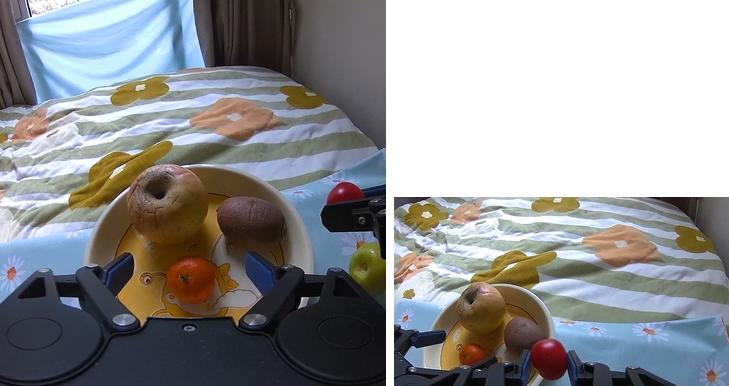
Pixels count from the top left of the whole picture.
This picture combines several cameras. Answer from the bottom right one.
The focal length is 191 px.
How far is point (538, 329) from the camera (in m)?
0.23
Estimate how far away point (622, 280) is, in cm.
54.0
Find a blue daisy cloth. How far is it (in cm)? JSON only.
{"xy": [647, 352], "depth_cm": 22.9}
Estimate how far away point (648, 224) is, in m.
0.71
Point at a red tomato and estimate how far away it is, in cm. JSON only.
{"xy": [549, 358], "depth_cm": 12.9}
